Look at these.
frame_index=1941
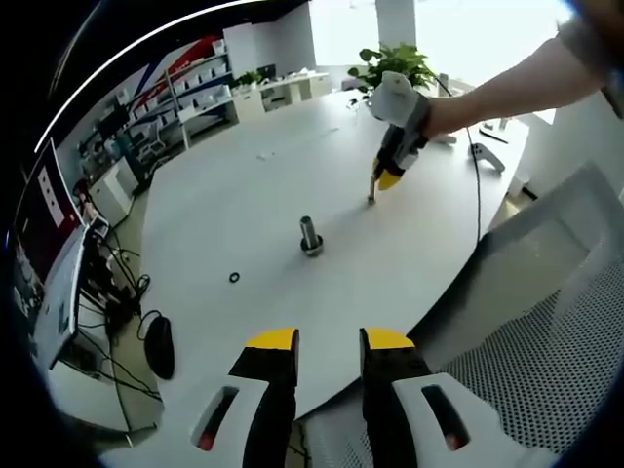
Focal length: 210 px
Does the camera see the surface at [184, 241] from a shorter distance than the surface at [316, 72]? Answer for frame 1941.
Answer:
Yes
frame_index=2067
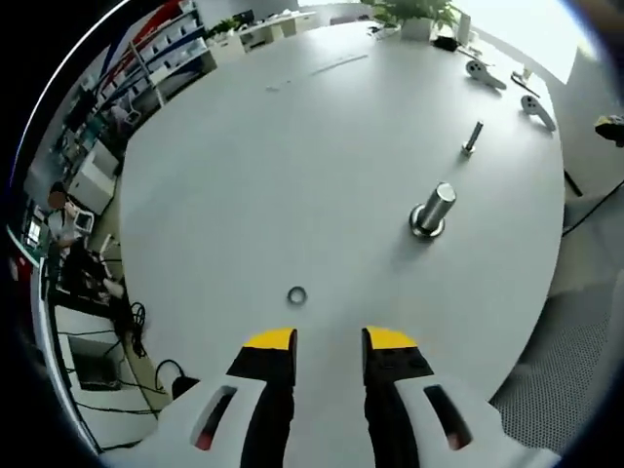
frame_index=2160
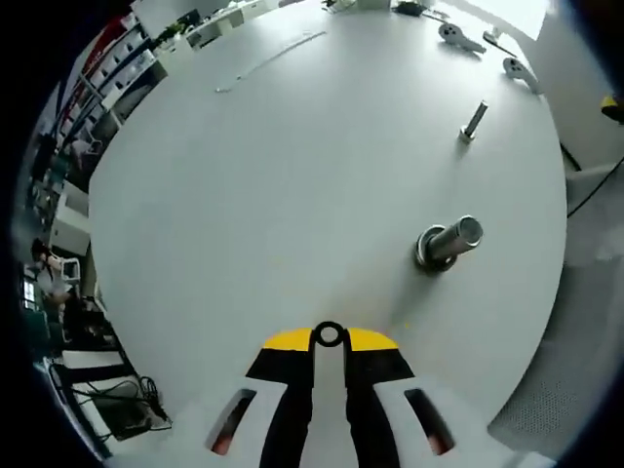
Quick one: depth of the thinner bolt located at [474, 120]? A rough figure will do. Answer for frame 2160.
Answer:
15 cm
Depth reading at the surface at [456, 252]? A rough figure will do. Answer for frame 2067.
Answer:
18 cm
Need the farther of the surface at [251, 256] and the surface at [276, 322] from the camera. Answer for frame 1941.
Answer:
The surface at [251, 256]
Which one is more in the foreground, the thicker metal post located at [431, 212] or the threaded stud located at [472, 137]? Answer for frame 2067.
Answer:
The thicker metal post
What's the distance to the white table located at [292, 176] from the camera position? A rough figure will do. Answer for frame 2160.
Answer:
20 cm
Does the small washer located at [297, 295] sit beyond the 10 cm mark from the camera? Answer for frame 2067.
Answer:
Yes
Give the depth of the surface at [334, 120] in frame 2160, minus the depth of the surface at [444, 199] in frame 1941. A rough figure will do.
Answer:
-16 cm
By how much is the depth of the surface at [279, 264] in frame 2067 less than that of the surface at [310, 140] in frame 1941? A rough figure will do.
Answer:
42 cm
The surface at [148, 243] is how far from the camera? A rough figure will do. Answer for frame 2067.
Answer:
24 cm
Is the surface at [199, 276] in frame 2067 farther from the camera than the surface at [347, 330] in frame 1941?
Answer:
No
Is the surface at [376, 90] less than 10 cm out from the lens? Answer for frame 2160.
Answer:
No
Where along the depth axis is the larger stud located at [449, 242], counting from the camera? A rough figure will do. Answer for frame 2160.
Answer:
11 cm
